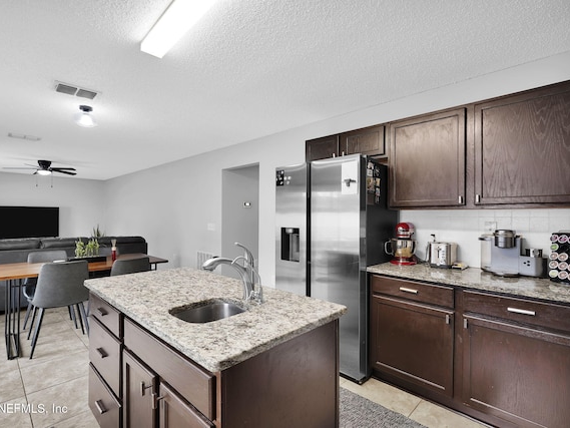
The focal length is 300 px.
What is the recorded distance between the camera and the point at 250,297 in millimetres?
1491

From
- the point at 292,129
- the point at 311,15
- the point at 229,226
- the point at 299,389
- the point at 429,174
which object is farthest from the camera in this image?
the point at 229,226

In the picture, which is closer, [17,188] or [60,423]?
[60,423]

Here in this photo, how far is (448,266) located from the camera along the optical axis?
2.47m

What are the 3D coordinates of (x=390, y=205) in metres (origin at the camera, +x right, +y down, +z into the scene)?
(0.92, -0.07, 2.70)

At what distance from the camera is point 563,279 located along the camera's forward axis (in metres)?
1.93

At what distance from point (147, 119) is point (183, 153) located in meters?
1.86

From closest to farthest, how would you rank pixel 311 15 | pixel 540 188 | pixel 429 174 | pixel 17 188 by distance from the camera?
1. pixel 311 15
2. pixel 540 188
3. pixel 429 174
4. pixel 17 188

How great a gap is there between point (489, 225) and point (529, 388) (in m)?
1.13

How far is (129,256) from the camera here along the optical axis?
442 centimetres

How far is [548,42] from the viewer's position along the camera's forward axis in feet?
6.41

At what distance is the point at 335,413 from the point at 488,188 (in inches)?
72.3

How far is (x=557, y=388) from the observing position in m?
1.70

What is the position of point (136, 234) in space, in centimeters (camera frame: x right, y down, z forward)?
(-356, 48, 717)

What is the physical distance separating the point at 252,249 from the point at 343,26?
13.7ft

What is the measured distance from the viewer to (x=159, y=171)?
6.27 m

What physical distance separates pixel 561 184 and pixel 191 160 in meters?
4.94

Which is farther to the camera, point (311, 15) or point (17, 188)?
point (17, 188)

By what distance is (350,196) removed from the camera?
2464 mm

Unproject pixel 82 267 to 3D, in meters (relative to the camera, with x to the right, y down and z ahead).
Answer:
(-2.05, 0.54, 3.02)

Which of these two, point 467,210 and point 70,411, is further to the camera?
point 467,210

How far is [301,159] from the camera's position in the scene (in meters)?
3.63

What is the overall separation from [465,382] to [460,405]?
193 millimetres
